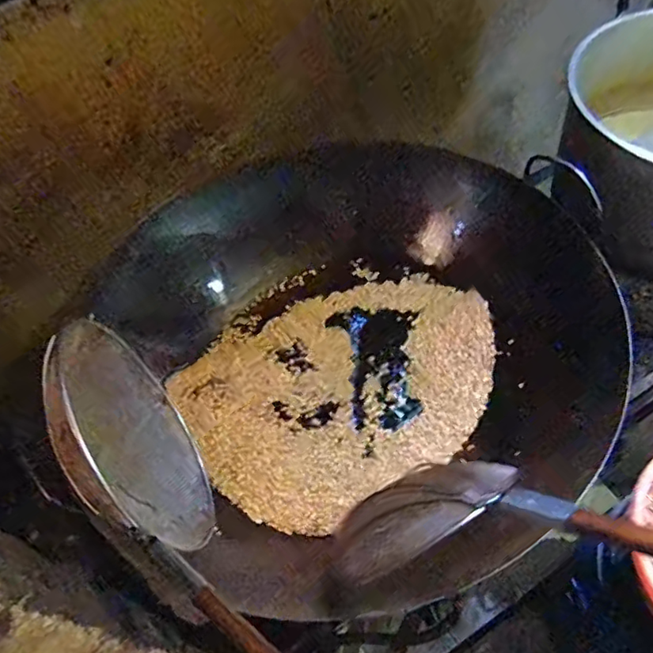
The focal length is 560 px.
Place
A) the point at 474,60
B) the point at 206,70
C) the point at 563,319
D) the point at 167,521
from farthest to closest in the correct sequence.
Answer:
the point at 474,60 → the point at 206,70 → the point at 563,319 → the point at 167,521

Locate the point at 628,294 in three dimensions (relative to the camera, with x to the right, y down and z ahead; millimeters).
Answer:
(609, -63, 1101)

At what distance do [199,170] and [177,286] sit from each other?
0.241 m

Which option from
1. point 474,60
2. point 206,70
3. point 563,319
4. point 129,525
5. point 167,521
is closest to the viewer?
point 129,525

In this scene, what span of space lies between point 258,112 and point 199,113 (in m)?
0.114

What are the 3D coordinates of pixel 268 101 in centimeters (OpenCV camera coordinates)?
(-10.8, -43.9, 123.0)

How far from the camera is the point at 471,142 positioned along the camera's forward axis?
1730 mm

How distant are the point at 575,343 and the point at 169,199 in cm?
86.3

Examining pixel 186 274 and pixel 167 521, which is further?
pixel 186 274

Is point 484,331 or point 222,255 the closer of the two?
point 484,331

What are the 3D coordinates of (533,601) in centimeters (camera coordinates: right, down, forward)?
(52.7, 70.1, 131.0)

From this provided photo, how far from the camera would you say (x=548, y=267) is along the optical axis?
107.1cm

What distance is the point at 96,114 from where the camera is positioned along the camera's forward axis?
1.150m

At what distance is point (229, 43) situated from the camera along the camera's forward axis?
1.169m

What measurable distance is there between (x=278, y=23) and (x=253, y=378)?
2.192 feet

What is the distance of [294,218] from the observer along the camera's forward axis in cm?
128.8

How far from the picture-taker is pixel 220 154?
124.9 centimetres

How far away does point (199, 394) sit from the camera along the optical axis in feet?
3.594

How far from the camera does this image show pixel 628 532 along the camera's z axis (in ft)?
1.614

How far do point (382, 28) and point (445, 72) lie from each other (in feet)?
0.658

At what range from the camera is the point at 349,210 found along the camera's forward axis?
1285 millimetres

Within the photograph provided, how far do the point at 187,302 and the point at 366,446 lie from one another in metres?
0.496
